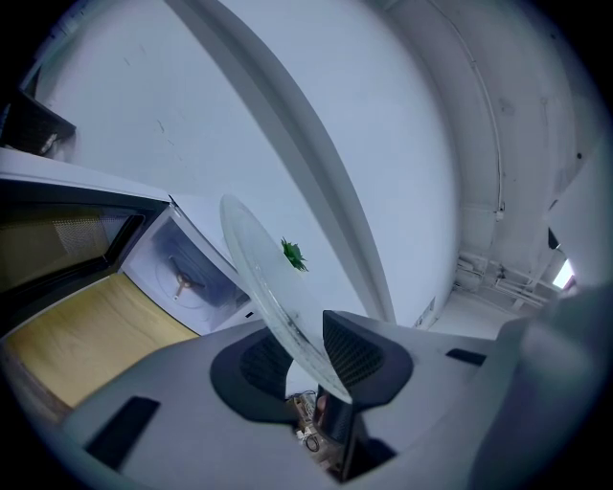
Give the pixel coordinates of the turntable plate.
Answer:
(261, 264)

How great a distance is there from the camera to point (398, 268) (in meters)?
0.850

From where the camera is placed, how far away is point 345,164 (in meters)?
0.518

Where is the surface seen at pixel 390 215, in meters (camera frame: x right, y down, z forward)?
(0.440, -0.151, 0.689)

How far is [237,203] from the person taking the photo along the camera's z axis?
539 millimetres

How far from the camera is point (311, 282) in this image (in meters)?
0.791

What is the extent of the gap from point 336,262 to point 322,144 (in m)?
0.613

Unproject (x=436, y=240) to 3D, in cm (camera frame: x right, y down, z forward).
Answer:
(117.2, -3.5, 104.8)

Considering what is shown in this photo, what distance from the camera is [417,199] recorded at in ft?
2.527

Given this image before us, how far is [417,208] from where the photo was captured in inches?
31.05

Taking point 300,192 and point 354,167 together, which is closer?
point 354,167

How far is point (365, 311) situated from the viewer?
1.089 metres

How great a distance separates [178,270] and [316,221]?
1.995ft

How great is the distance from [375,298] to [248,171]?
1.245 m

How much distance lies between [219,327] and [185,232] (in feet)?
0.932

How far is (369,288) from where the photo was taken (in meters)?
1.023

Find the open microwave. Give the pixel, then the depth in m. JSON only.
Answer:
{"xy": [187, 278], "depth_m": 0.394}

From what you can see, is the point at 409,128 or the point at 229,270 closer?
the point at 229,270

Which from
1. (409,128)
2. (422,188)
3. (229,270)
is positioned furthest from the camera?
(422,188)
